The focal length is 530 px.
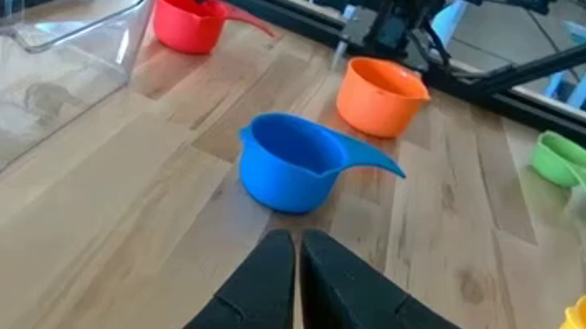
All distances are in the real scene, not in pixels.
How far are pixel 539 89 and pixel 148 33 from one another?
597 millimetres

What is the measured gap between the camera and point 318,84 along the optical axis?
0.624 metres

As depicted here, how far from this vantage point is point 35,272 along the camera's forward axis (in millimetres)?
275

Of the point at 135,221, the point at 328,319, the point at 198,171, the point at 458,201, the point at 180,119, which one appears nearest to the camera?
the point at 328,319

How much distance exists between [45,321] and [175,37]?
1.227 ft

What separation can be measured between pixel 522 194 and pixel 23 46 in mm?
479

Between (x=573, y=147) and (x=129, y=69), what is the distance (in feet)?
1.646

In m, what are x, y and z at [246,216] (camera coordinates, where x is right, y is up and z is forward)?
(-0.034, -0.037, 0.376)

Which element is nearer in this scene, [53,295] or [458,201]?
[53,295]

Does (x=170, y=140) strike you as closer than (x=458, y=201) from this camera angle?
Yes

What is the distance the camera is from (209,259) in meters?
0.329

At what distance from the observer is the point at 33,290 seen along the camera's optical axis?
26.5cm

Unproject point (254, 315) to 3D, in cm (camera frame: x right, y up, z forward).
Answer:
(-0.5, -1.9, 6.9)

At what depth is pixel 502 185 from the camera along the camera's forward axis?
1.855 feet

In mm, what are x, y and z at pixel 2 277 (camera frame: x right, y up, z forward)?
(-151, -59, 264)

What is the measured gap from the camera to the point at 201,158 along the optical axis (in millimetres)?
416

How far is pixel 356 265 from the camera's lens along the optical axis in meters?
0.087

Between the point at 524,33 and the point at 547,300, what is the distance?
3326 millimetres

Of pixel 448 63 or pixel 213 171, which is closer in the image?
pixel 213 171

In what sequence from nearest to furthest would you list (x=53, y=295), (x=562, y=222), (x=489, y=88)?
(x=53, y=295) < (x=562, y=222) < (x=489, y=88)

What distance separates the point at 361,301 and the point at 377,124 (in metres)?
0.469

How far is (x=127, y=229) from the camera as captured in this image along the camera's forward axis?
324mm

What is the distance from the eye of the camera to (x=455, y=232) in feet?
1.493
